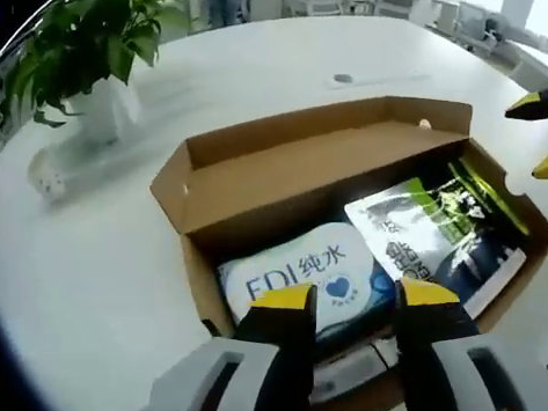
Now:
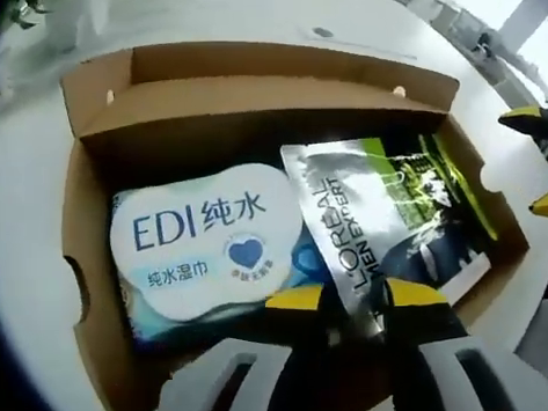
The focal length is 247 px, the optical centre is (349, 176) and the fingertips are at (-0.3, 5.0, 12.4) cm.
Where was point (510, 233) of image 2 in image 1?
[538, 226]
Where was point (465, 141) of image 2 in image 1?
[487, 157]
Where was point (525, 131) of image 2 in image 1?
[532, 117]
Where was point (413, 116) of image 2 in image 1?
[440, 150]
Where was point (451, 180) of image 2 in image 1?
[481, 194]
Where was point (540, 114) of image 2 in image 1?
[539, 97]
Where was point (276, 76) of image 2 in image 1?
[318, 136]
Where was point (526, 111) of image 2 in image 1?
[527, 99]
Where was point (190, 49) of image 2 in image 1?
[237, 131]
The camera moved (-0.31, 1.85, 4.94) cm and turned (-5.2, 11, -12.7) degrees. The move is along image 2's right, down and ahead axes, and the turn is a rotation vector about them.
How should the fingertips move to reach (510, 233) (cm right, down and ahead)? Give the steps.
In image 1: (538, 226)
Lens distortion: too large to triangulate
Depth ≈ 18.0 cm
Right of the camera ≈ 14.2 cm
Down from the camera ≈ 5.1 cm
Offset = (right, down, depth) − fingertips = (14.2, 5.1, 18.0) − (-0.3, 5.0, 12.4) = (14.5, 0.1, 5.6) cm
Between the fingers? no
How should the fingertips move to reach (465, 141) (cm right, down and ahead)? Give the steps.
In image 1: (487, 157)
Lens distortion: too large to triangulate
Depth ≈ 21.0 cm
Right of the camera ≈ 10.7 cm
Down from the camera ≈ -3.2 cm
Offset = (right, down, depth) − fingertips = (10.7, -3.2, 21.0) − (-0.3, 5.0, 12.4) = (11.0, -8.2, 8.6) cm
Between the fingers? no
